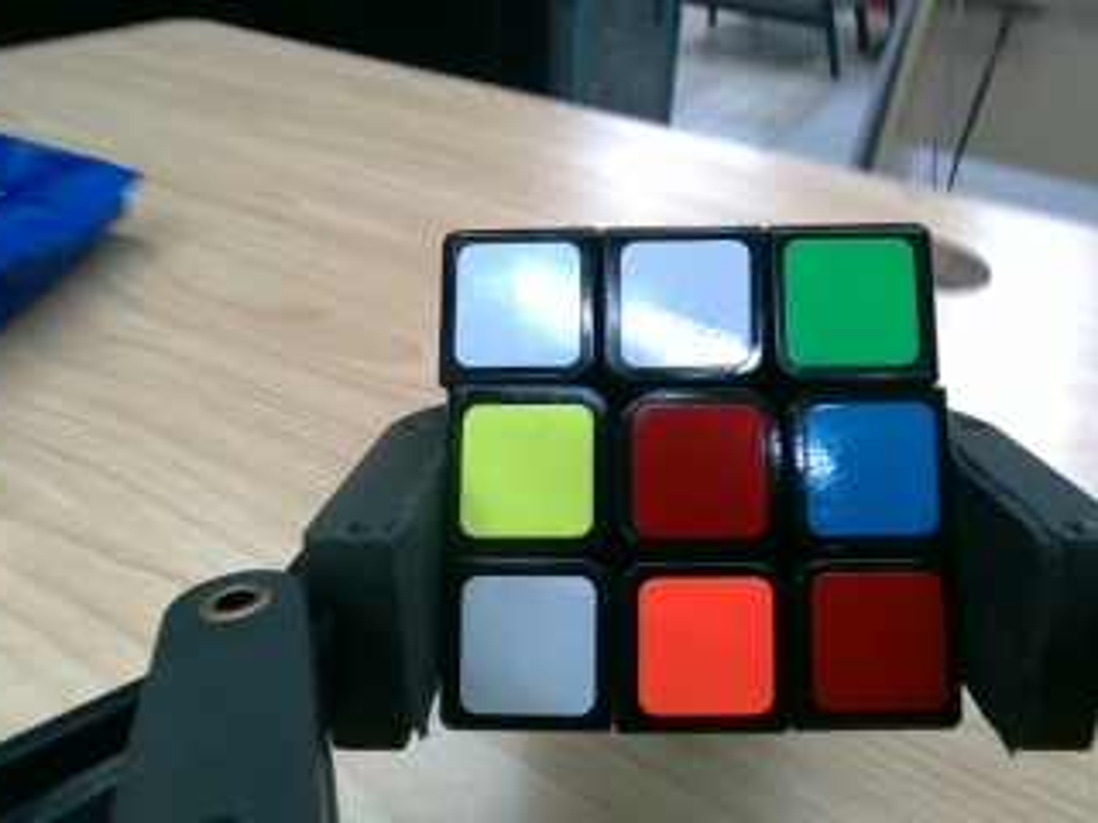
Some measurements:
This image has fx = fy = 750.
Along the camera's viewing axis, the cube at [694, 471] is 8.4 centimetres out.
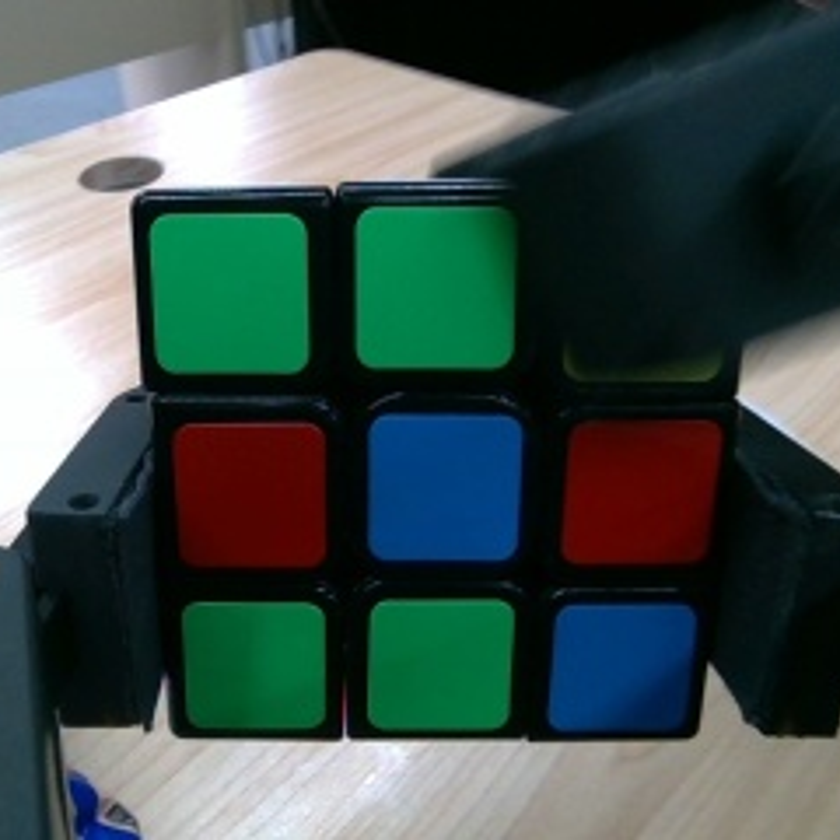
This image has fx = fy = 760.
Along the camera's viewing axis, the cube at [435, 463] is 7.5 centimetres out.
